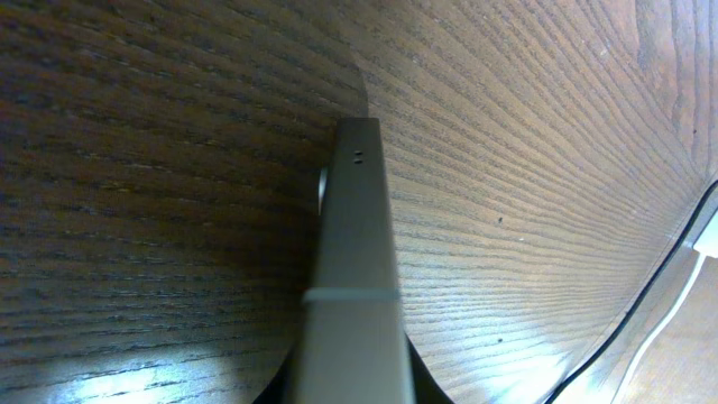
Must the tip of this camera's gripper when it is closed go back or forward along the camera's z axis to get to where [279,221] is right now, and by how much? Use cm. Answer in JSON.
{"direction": "back", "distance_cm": 1.9}

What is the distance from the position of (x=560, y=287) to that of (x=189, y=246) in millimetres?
214

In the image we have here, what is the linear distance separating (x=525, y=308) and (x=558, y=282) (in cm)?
3.0

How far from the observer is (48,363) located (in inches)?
2.39

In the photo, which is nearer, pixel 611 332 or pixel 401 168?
pixel 401 168

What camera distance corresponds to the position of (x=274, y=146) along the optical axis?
69 millimetres

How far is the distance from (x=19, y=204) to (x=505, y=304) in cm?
17.6

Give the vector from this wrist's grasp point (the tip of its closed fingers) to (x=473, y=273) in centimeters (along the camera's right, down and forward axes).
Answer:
(4.4, -0.6, 4.5)

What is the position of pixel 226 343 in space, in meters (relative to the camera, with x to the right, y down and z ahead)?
(-0.031, 0.032, 0.082)

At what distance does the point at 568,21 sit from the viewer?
108 mm

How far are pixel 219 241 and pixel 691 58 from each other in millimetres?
238

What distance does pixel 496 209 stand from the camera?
0.425 ft

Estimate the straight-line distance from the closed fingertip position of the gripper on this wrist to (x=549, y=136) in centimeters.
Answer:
9.5

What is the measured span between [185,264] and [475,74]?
0.081 metres

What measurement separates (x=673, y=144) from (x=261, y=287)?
0.269 meters

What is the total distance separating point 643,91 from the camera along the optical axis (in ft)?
0.537

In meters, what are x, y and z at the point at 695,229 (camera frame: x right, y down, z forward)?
(0.389, 0.031, 0.421)

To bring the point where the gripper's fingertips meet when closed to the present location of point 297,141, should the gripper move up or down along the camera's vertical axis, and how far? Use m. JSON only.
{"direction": "up", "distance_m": 0.046}

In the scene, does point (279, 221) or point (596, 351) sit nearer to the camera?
point (279, 221)

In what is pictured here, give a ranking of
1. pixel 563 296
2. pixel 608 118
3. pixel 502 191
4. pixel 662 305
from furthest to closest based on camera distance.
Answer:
pixel 662 305 > pixel 563 296 > pixel 608 118 > pixel 502 191

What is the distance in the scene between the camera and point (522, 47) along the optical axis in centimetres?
10.1

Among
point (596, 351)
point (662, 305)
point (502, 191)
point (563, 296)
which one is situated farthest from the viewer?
point (662, 305)

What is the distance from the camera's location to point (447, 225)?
0.115 metres

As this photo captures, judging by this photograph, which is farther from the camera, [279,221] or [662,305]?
[662,305]

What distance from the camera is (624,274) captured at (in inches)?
11.94

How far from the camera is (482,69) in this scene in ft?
0.311

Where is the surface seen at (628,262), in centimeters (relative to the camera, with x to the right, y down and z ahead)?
(21.9, 4.9, 29.6)
